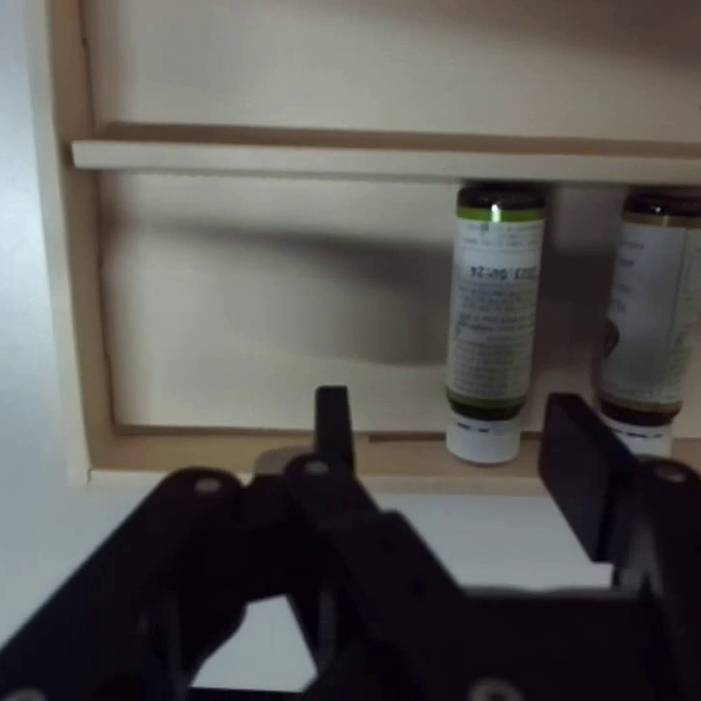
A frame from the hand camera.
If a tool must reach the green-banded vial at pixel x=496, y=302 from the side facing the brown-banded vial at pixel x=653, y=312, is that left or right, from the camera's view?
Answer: right
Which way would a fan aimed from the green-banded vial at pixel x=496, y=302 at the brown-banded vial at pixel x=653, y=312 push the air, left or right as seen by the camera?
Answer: right
